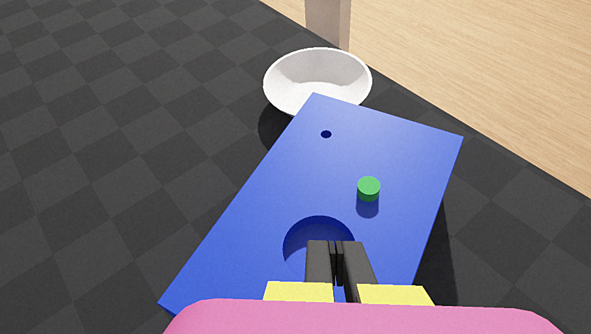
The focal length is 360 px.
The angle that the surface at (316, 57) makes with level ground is 55°.
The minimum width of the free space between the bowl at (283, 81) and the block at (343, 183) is 1 cm.
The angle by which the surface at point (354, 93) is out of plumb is 50°.
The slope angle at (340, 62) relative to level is 52°.
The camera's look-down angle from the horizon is 52°.
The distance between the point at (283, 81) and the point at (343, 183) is 19 cm.
